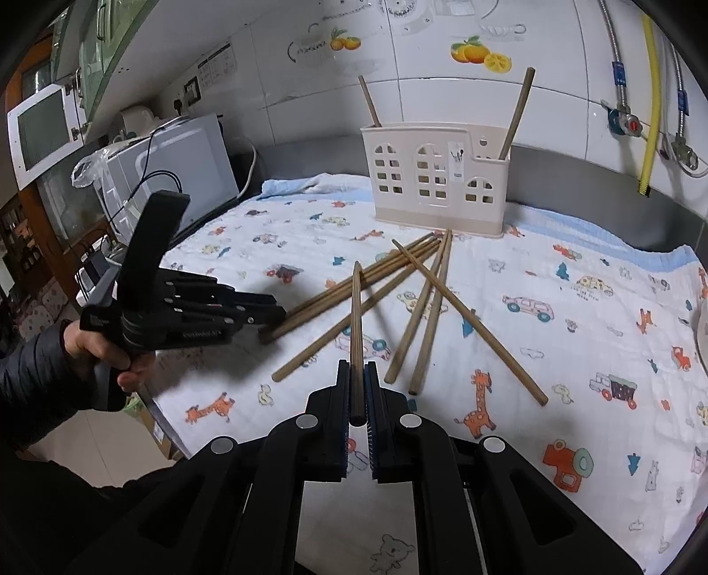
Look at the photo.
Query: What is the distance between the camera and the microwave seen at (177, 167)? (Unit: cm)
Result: Around 45.5 cm.
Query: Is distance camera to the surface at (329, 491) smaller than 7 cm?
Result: No.
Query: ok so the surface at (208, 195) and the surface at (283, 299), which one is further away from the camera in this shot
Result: The surface at (208, 195).
